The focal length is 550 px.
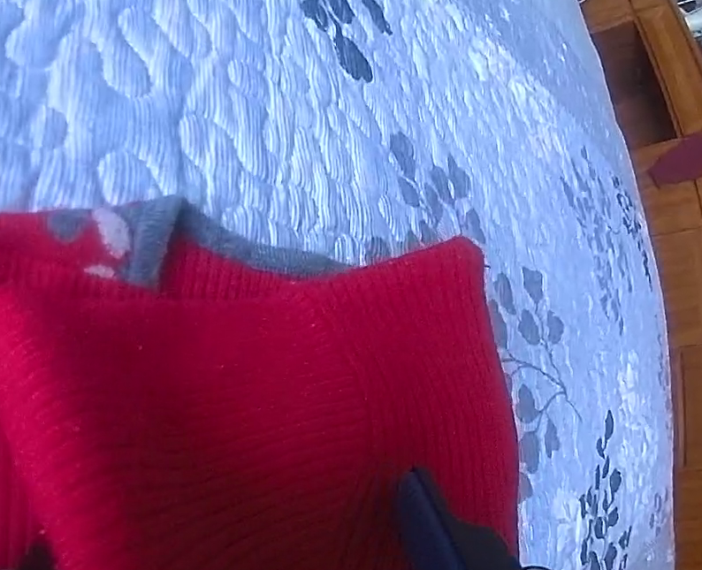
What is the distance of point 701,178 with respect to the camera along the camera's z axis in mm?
1532

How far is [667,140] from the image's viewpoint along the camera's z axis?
176.5 centimetres

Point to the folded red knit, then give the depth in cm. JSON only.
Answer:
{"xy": [180, 443], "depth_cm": 9.7}

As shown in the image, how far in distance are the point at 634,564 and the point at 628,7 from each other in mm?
2038

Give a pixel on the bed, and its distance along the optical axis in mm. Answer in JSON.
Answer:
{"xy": [3, 1], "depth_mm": 125}

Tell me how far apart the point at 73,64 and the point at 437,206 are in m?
0.199

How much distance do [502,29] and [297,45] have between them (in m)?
0.308

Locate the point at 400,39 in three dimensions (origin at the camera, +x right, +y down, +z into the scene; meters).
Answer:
(0.034, -0.151, 0.310)

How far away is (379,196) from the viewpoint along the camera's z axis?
0.249m

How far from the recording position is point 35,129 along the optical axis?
0.129 metres

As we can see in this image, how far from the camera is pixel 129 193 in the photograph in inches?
5.87

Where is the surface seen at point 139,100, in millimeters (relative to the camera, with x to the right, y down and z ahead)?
(-66, -61, 159)

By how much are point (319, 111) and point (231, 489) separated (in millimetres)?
176

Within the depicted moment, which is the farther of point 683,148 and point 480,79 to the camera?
point 683,148

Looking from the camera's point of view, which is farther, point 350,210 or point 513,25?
point 513,25

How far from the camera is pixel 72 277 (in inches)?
4.68

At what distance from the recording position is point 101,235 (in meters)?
0.128

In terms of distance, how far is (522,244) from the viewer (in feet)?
1.167

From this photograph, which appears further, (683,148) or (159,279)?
(683,148)
